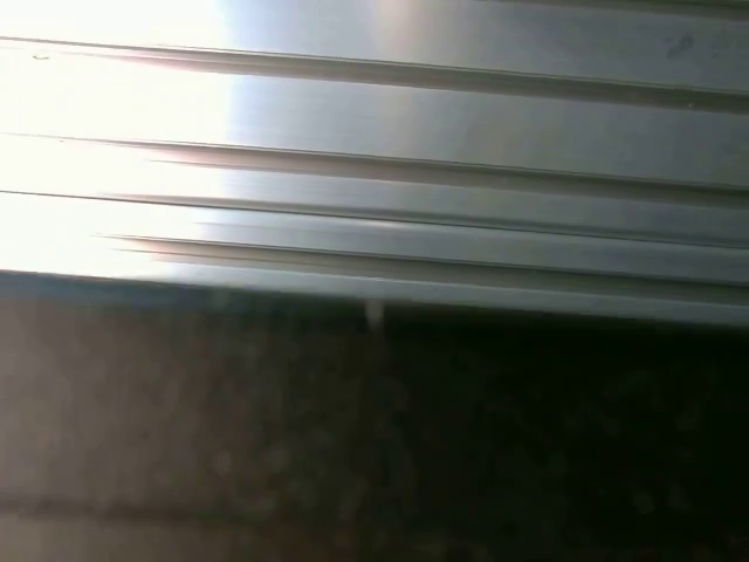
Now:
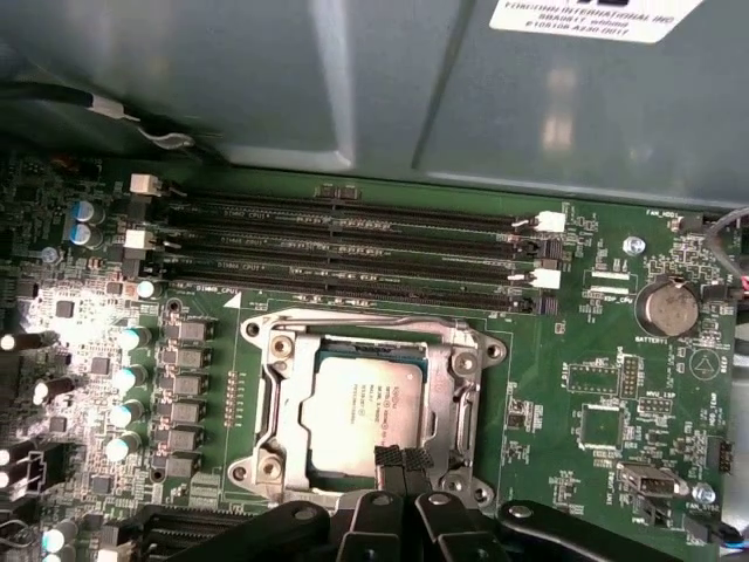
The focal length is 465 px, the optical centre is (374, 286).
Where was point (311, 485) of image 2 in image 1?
out of view
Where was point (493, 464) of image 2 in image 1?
out of view
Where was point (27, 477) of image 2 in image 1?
out of view
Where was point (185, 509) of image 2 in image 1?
out of view
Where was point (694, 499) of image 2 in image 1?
out of view
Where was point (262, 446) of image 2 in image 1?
out of view
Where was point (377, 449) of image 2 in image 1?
out of view
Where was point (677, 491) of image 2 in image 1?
out of view
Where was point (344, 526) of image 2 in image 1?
on the gripper
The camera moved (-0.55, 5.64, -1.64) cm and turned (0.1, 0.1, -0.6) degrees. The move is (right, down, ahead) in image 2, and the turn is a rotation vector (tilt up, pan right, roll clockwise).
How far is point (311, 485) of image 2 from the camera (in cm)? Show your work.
Match in image 1: out of view, so can't triangulate
Depth: about 17.5 cm
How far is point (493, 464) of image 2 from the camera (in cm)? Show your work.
Match in image 1: out of view, so can't triangulate
Depth: about 18.0 cm
